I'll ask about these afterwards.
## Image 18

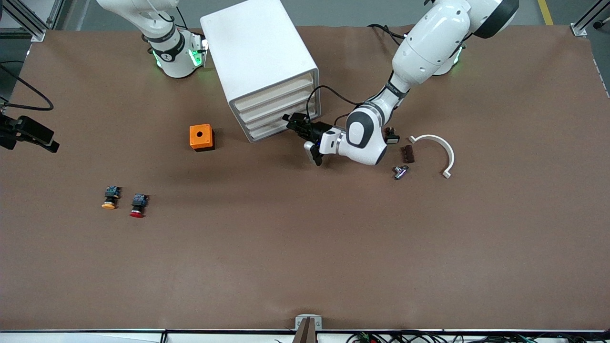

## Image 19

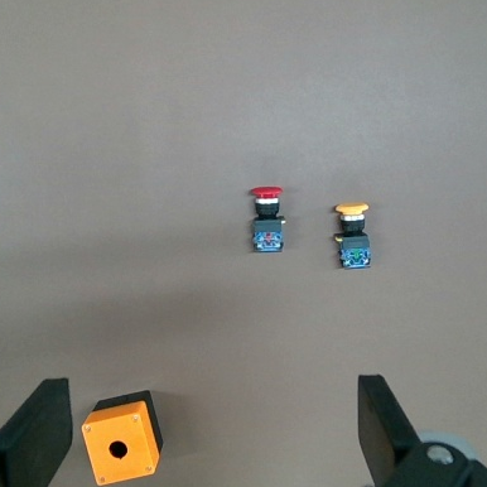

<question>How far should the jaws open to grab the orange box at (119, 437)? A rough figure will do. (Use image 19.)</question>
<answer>~3 inches</answer>
